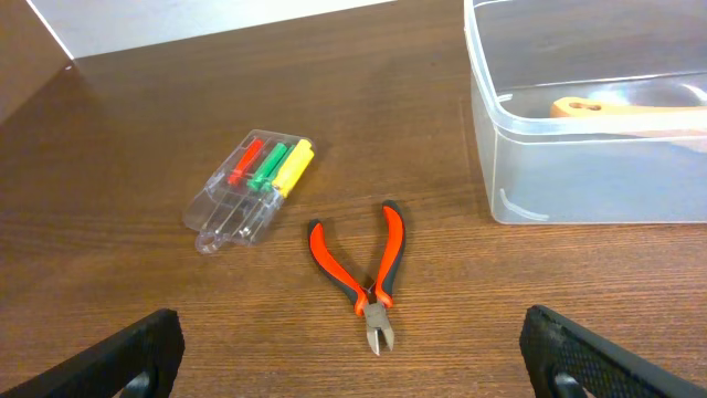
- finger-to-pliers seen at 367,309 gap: 0.130 m.
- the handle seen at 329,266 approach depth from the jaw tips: 0.127 m.
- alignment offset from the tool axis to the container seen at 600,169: Right by 0.129 m, up by 0.005 m.
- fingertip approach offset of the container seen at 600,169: 0.103 m.
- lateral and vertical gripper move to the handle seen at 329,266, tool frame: Left by 0.016 m, down by 0.075 m.
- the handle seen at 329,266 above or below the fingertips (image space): Above.
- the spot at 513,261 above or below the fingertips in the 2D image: Above.
